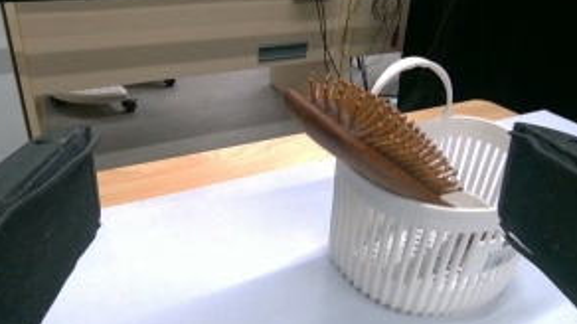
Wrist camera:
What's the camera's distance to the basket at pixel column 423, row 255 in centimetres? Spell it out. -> twenty-eight centimetres
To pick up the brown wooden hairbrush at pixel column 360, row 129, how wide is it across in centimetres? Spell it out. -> four centimetres
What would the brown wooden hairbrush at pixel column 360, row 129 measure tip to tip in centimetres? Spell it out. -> eleven centimetres
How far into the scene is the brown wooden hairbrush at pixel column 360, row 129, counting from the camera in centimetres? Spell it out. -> twenty-four centimetres
